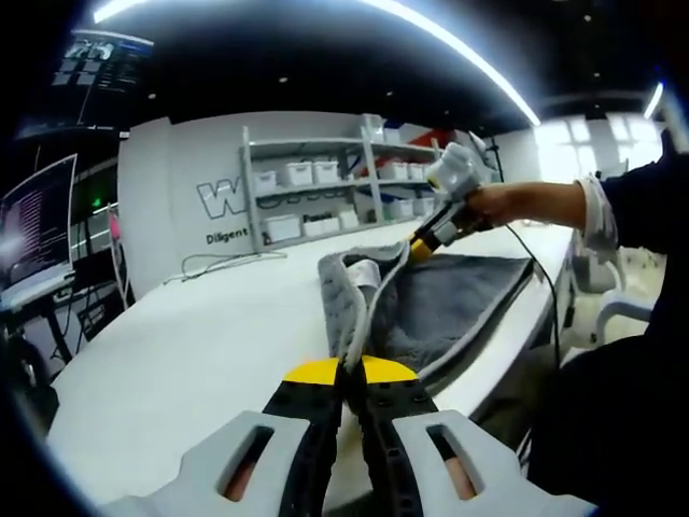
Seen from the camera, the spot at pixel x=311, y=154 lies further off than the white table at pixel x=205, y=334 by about 8.6 feet.
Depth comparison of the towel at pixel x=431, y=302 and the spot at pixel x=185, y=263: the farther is the spot at pixel x=185, y=263.
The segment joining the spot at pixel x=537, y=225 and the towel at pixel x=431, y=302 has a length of 2.3 feet.
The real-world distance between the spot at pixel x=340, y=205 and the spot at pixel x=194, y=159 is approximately 7.0 feet.
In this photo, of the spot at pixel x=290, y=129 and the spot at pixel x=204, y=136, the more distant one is the spot at pixel x=290, y=129.
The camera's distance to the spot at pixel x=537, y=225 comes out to 2.0 feet.
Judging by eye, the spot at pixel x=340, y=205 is 10.6 feet from the camera.
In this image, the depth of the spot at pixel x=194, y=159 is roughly 7.1 feet.
